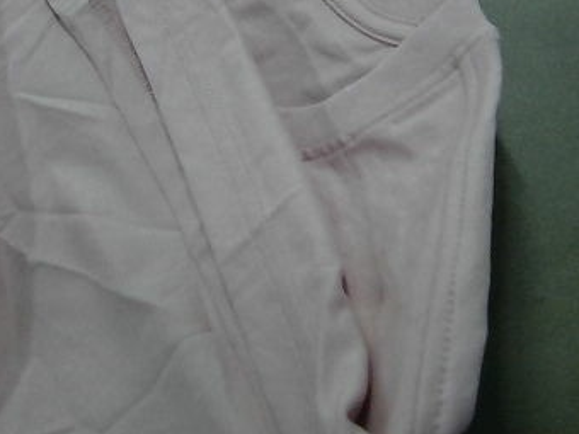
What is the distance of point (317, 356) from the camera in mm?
212

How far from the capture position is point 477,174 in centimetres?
23.0

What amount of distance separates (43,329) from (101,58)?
100 mm

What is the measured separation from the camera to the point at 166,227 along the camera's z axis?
0.881 feet

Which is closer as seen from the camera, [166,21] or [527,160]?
[527,160]

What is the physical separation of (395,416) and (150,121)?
0.14 meters

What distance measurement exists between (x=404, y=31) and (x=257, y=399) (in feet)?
0.43

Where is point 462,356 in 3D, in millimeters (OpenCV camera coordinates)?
(44, 35, 203)

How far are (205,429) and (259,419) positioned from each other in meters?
0.02

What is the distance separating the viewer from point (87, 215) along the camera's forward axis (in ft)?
0.92

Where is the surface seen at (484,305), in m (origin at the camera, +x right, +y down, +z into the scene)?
(0.052, 0.024, 0.214)

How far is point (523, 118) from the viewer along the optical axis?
0.25 meters

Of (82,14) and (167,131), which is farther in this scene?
(82,14)

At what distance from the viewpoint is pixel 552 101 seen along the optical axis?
0.815 ft

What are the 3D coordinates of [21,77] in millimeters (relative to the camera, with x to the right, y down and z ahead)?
(-105, -55, 305)

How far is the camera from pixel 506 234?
243mm

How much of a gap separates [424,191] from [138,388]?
4.36 inches

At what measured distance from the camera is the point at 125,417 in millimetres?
258

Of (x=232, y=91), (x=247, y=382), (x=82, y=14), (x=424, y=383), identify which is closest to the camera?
(x=424, y=383)

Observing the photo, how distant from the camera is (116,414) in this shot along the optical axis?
0.853 ft

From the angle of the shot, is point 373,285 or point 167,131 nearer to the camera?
point 373,285

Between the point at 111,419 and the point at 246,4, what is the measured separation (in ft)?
0.50

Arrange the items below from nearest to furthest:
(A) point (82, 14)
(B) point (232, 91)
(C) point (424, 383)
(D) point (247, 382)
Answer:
(C) point (424, 383) → (D) point (247, 382) → (B) point (232, 91) → (A) point (82, 14)
